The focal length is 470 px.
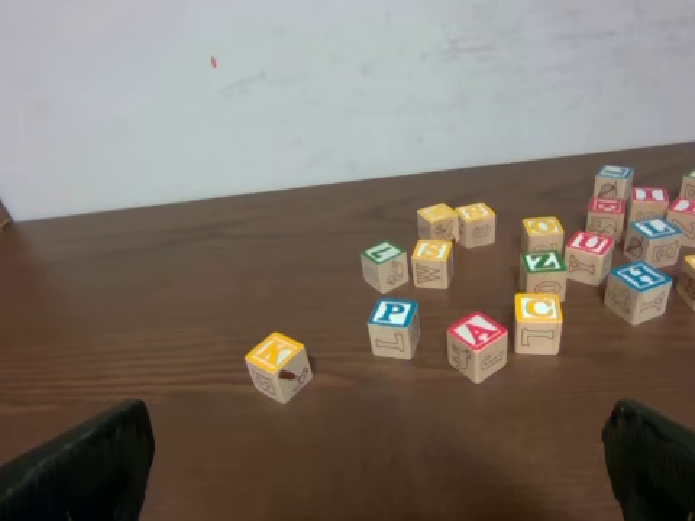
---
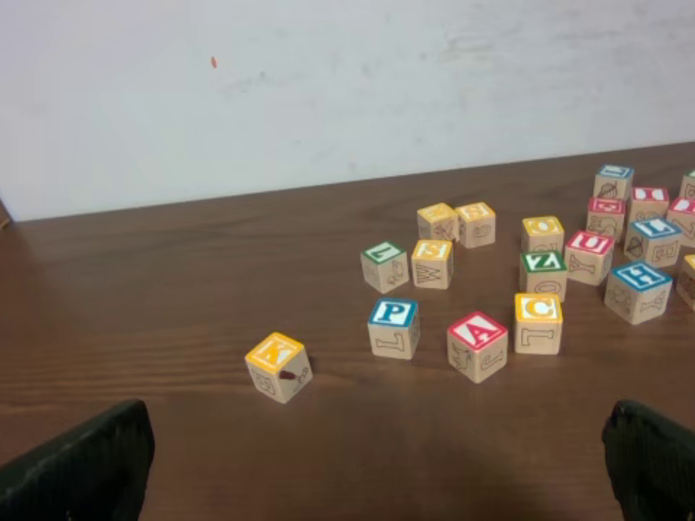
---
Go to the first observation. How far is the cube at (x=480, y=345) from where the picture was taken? Maybe 0.296m.
